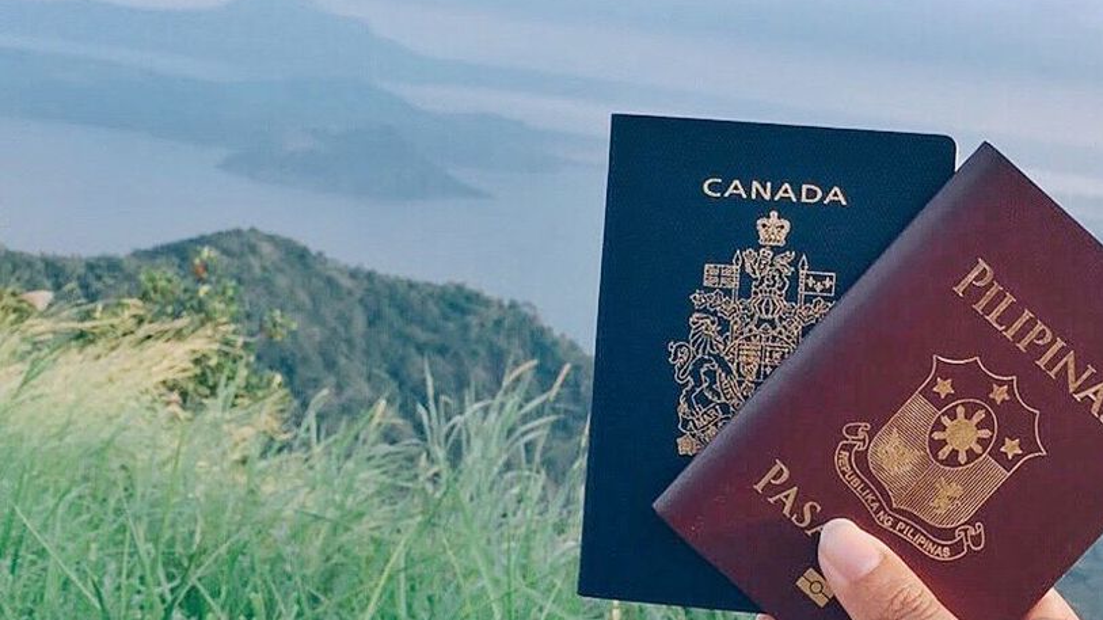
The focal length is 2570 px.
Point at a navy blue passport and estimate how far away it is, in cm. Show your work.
Pixel: (717, 305)
Edges: (581, 592), (802, 129)
Apparent size = sqrt((802 - 581)^2 + (592 - 129)^2) = 513 px
Real size: about 13.3 cm
Depth = focal length * real size / apparent size = 2570 * 13.3 / 513 = 66.6 cm
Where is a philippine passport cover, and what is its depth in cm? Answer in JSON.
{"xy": [954, 422], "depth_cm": 62.4}
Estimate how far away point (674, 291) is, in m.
0.666
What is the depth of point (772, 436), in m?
0.626
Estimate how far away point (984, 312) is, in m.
0.623
